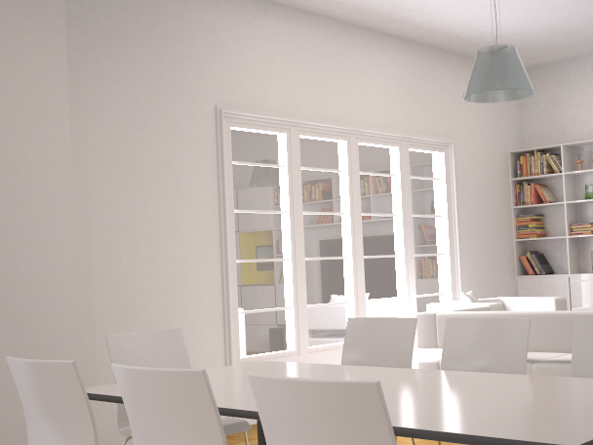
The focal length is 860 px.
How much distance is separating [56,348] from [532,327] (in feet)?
10.1

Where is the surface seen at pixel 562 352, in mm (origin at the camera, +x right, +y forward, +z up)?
(1726, 5565, -845)

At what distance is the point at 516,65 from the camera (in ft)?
17.5

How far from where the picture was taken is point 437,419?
2.70 meters

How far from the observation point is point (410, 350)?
14.7ft

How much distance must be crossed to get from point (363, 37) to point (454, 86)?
159 centimetres

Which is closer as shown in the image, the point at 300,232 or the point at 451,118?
the point at 300,232

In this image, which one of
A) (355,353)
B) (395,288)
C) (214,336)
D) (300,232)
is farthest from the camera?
(395,288)

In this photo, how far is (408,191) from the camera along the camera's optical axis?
8.61 meters

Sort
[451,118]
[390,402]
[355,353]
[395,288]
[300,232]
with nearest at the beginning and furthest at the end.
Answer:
[390,402], [355,353], [300,232], [395,288], [451,118]

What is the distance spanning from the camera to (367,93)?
27.0 feet

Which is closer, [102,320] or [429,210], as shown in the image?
[102,320]

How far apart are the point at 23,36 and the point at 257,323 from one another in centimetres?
290

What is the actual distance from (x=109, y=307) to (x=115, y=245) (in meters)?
0.43

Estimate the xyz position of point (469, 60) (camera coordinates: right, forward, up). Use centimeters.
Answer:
(194, 962, 182)

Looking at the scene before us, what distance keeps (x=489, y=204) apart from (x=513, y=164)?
30.2 inches

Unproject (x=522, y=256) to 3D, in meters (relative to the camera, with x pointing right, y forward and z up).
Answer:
(2.64, 10.05, -0.39)

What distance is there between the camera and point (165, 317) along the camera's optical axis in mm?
6329

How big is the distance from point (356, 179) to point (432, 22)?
5.54 feet

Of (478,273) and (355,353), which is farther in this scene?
(478,273)

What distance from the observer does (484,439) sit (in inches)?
94.3

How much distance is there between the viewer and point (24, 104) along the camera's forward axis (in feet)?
17.8

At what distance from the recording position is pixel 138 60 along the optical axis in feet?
20.7
